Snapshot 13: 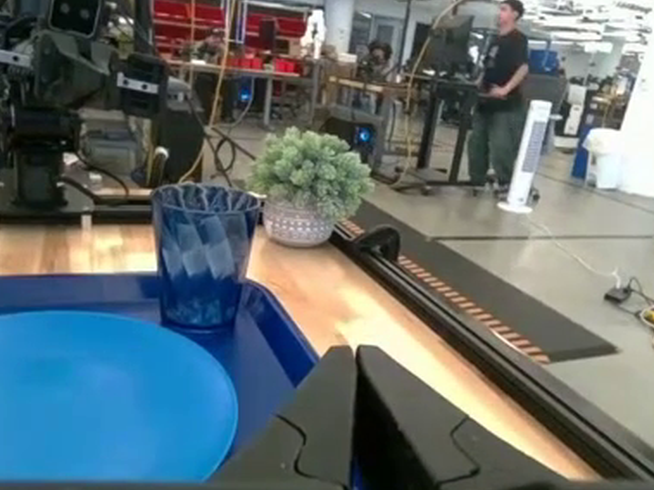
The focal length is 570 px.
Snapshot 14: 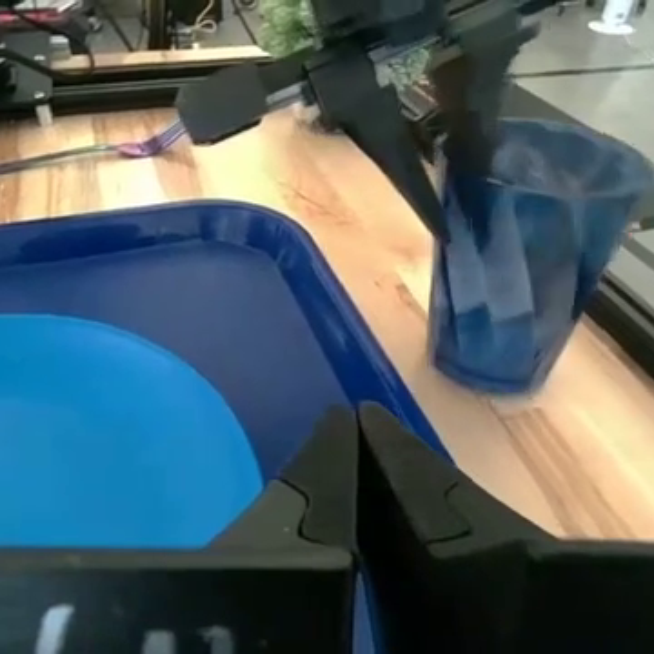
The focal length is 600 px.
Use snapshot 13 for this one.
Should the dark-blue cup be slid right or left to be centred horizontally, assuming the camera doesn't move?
right
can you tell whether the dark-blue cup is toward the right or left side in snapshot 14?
right
